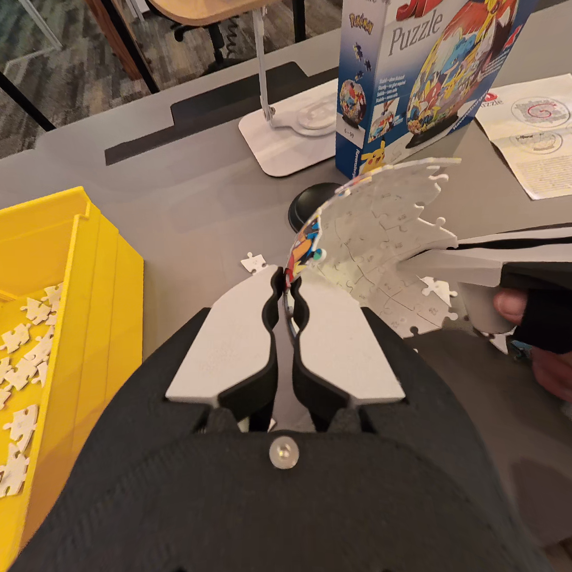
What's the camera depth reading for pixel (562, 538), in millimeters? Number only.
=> 155
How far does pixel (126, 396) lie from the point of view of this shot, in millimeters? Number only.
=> 63
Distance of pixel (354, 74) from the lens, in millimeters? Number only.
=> 220
